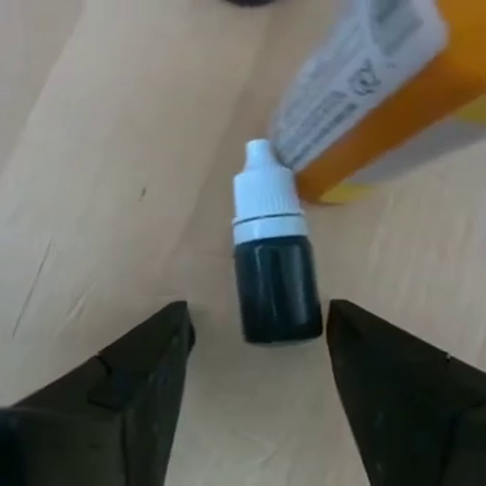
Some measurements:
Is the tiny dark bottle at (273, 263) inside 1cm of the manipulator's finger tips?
no
